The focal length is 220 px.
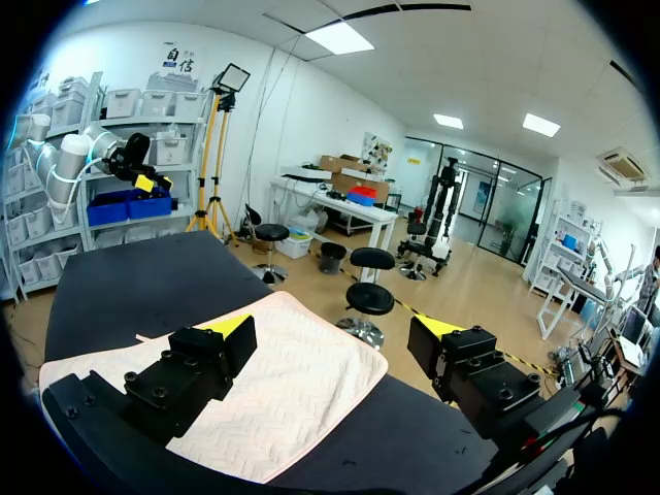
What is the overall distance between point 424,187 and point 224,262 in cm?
444.0

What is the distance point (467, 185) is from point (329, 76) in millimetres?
3264

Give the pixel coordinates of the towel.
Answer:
[278,382]

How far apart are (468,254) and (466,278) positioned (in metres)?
1.33

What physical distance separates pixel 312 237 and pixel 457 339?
253.5cm

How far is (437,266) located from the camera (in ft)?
8.21

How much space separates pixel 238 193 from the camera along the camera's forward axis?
215.8 centimetres

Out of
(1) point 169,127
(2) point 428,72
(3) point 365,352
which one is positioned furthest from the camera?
(2) point 428,72

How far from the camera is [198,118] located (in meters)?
1.25

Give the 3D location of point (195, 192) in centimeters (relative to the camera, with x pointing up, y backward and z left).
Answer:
(46.7, -159.7, 123.5)

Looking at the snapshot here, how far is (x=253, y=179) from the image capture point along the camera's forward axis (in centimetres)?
223.5

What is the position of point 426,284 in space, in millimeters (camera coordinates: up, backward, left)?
(-452, -2338, -1059)

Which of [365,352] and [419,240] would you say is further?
[419,240]

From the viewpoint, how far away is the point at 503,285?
262.2cm

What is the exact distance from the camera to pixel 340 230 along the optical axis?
322.5cm

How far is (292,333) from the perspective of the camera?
43.0 centimetres

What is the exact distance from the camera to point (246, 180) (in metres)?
2.18

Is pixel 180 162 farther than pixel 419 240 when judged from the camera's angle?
No
